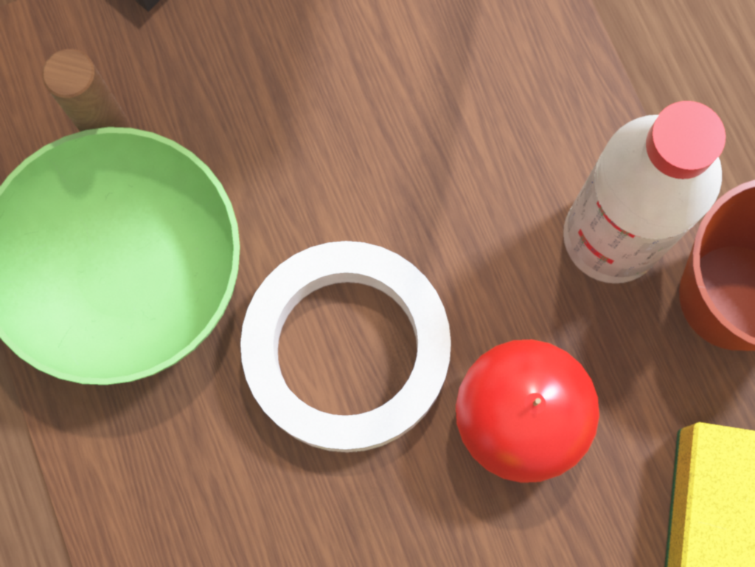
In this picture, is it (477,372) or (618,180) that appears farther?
(477,372)

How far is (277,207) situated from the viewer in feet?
2.02

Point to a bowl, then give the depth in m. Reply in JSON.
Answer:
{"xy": [113, 255], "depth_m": 0.608}

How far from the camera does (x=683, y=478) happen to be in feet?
1.83

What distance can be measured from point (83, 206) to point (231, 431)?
14.9cm

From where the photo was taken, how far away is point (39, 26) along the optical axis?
642 millimetres

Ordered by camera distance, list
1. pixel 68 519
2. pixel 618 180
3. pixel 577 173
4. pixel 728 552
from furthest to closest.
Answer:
pixel 577 173 → pixel 68 519 → pixel 728 552 → pixel 618 180

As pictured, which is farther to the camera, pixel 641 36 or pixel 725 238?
pixel 641 36

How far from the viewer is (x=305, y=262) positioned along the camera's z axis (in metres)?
0.58

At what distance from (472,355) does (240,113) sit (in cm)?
19.0

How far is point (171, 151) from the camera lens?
58.6 centimetres

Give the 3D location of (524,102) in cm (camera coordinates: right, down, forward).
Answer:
(8.4, -10.3, 62.9)

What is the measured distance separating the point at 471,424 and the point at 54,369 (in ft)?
0.69

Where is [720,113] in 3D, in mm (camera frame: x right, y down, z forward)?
(196, -97, 629)

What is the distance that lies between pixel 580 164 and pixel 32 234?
0.30 metres

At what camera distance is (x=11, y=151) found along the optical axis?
626 mm

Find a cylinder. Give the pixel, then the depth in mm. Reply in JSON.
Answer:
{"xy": [82, 91], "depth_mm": 548}

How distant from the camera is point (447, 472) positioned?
584 millimetres

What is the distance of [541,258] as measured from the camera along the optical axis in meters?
0.61
